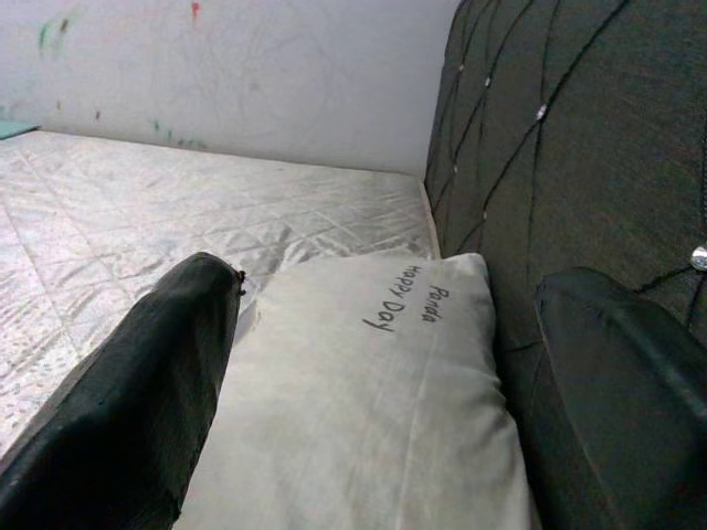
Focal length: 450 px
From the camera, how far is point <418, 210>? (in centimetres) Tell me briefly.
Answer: Point <418, 210> appears at a camera distance of 110.7cm.
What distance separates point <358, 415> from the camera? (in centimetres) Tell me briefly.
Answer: Point <358, 415> appears at a camera distance of 33.2cm.
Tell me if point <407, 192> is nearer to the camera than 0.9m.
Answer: nope
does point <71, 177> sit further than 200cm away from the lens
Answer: nope
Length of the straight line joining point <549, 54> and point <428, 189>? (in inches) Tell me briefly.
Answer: The direct distance between point <549, 54> and point <428, 189> works out to 29.0in.
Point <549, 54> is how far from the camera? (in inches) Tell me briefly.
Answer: The estimated depth of point <549, 54> from the camera is 18.8in.
